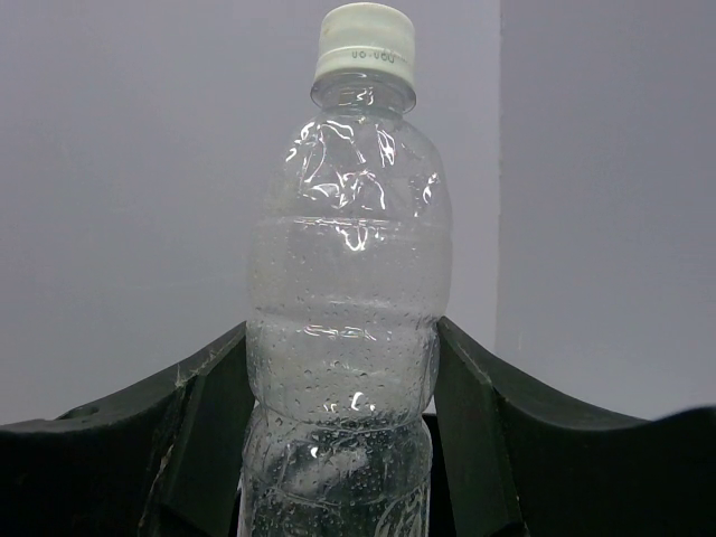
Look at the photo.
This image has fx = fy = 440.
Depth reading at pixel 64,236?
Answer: Roughly 31.9 cm.
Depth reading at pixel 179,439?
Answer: Roughly 8.0 cm.
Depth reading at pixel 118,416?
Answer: Roughly 7.1 cm.
